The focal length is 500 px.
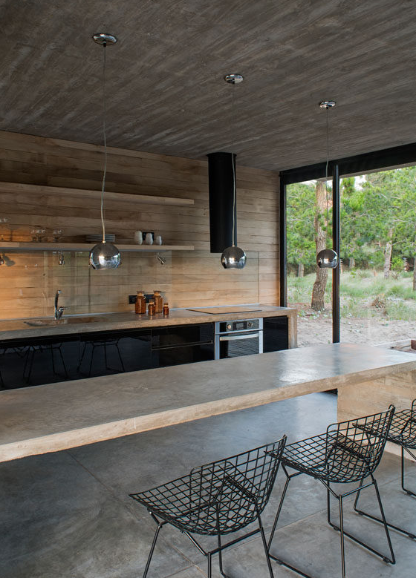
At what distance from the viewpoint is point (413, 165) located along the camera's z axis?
4888 millimetres

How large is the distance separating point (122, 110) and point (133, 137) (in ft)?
2.80

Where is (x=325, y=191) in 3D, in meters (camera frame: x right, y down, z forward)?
(1.37, -1.14, 5.87)

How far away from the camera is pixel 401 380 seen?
3792mm

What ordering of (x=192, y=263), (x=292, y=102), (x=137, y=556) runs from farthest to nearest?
(x=192, y=263) > (x=292, y=102) > (x=137, y=556)

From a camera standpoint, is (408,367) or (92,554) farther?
(408,367)

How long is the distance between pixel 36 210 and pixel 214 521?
3.62 meters

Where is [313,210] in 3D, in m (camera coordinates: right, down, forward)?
(1.28, -0.94, 6.03)

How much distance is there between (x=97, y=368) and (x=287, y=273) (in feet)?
9.61

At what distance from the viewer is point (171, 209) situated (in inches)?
221

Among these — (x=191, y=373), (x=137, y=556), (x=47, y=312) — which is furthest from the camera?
(x=47, y=312)

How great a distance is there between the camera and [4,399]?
2490mm

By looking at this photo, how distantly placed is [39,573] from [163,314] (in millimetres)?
2950

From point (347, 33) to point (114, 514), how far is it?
9.71 ft

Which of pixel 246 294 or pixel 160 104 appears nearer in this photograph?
pixel 160 104

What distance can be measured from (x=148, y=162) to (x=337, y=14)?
3295mm

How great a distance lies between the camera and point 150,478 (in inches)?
138

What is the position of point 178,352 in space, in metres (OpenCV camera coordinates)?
(-0.28, 0.63, 4.90)

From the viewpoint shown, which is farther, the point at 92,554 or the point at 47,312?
the point at 47,312

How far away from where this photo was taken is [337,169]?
561cm

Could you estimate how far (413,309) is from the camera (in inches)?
194

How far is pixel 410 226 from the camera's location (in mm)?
4903

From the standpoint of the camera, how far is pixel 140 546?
264 centimetres
